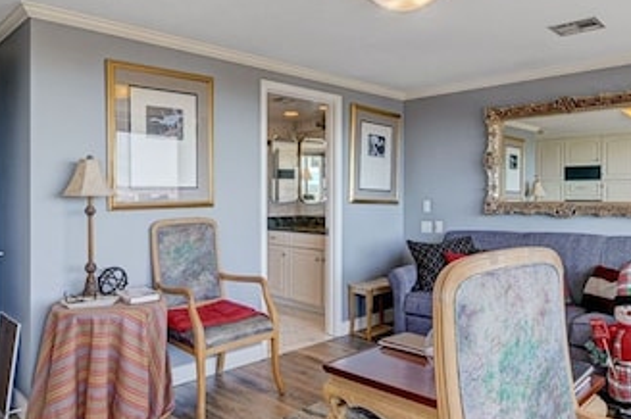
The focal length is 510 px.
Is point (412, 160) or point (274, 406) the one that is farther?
point (412, 160)

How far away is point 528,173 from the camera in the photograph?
4.19 m

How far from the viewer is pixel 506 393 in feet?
3.66

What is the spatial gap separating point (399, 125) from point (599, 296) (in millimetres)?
2350

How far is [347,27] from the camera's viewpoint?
117 inches

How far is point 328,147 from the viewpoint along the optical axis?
4419 millimetres

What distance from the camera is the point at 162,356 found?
2619 mm

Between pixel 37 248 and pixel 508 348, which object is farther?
pixel 37 248

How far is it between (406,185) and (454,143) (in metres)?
0.64

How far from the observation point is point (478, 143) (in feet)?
14.5

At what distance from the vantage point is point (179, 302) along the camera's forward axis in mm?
3181

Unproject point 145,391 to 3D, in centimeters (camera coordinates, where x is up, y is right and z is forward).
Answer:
(-88, -83, 247)

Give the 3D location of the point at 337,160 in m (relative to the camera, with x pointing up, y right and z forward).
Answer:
(0.43, 0.18, 4.35)

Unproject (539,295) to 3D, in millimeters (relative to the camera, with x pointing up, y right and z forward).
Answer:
(-202, 531, 1236)

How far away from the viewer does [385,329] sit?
15.1 feet

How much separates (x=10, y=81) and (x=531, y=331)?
299cm

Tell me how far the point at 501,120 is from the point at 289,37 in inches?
81.0

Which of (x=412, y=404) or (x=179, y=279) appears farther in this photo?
(x=179, y=279)

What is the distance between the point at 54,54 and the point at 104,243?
3.54 feet

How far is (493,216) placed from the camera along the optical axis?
436cm

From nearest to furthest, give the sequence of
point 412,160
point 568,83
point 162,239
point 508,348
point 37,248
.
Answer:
point 508,348
point 37,248
point 162,239
point 568,83
point 412,160

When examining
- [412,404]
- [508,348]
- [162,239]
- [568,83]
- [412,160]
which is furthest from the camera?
[412,160]

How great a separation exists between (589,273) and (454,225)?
1.22m
